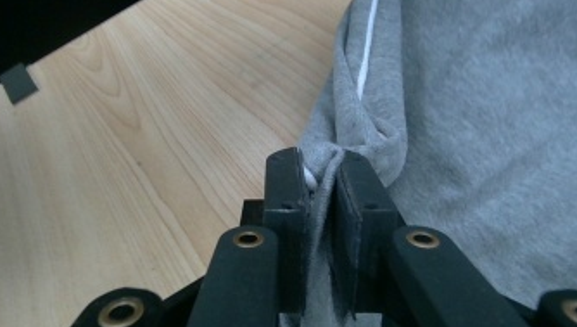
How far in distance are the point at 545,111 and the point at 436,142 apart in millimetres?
49

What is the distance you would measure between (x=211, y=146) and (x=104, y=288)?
86mm

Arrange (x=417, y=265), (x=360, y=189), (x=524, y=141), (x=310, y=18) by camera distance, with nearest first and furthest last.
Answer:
(x=417, y=265)
(x=360, y=189)
(x=524, y=141)
(x=310, y=18)

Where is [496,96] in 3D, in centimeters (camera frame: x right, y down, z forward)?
(9.7, -3.1, 17.5)

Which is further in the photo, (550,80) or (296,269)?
(550,80)

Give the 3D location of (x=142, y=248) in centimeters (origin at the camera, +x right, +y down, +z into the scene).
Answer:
(-7.0, 4.0, 17.8)

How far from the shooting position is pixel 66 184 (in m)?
0.212

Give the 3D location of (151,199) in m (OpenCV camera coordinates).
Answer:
(-0.071, 0.019, 0.193)

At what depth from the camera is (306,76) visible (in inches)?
8.64

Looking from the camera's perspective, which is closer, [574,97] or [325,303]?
[325,303]

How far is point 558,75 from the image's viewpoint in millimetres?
173

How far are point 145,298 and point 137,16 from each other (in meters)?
0.298

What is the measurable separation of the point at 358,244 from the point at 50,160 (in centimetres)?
22.1

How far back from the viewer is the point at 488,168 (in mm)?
159

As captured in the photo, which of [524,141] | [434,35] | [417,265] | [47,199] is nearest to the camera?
[417,265]

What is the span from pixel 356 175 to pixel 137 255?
130mm

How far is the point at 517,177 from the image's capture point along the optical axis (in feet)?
0.499

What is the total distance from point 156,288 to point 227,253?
117 mm

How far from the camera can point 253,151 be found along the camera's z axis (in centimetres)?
19.7

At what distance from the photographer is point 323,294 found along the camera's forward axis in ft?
0.295

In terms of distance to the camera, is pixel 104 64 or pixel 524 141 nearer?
pixel 524 141

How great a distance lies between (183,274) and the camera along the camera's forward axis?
0.546 ft

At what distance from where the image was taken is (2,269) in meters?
0.189
